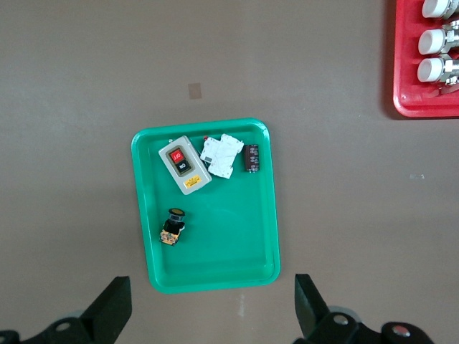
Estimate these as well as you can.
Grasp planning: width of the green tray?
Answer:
26.1cm
